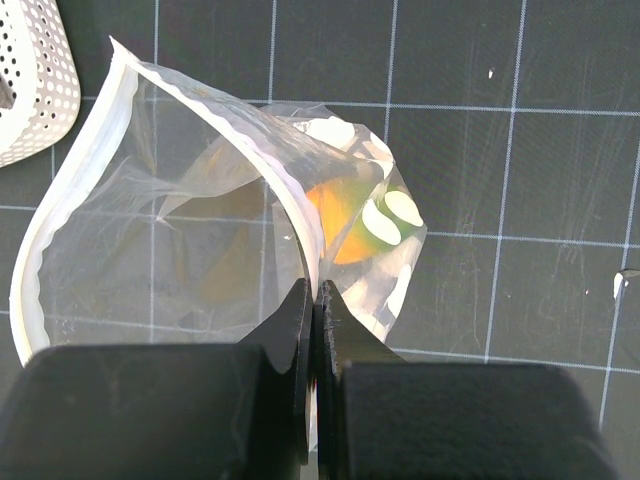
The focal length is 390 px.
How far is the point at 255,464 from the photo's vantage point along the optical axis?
0.136ft

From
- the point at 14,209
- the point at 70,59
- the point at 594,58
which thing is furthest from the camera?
the point at 14,209

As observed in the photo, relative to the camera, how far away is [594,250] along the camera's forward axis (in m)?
0.331

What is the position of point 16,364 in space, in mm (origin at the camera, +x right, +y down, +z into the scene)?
(-316, 129, 401)

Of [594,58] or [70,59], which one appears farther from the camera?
[70,59]

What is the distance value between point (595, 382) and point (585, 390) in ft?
0.036

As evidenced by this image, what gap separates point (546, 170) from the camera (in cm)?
32.8

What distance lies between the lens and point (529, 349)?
0.345 meters

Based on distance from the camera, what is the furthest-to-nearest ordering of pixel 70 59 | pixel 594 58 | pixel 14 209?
1. pixel 14 209
2. pixel 70 59
3. pixel 594 58

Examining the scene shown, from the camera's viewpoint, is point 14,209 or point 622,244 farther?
point 14,209

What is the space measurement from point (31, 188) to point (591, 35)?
520 millimetres

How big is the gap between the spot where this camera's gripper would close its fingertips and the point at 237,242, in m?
0.231

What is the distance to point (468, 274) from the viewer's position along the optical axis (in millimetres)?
344

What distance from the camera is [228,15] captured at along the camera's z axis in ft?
1.126

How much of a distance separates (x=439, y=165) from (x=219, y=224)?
0.206 metres

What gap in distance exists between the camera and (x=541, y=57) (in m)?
0.320

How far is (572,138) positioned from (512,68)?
77 millimetres

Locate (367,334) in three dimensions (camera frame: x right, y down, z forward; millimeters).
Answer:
(11, 22, 92)

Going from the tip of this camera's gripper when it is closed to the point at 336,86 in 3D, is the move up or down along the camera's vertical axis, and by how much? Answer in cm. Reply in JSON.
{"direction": "up", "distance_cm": 15.1}

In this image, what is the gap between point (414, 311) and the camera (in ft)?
1.156

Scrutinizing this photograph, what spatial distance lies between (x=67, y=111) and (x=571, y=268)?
458mm

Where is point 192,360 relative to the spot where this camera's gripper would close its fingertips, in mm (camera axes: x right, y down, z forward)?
(-8, -8, -116)

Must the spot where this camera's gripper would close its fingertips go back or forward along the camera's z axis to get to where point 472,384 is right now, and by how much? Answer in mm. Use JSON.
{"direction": "back", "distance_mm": 117}

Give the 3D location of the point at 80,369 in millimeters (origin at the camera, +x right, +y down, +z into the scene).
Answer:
(-20, 11, 33)

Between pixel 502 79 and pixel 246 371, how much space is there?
14.20 inches

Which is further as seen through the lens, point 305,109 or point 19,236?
point 19,236

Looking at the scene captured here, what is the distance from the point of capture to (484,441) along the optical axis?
30mm
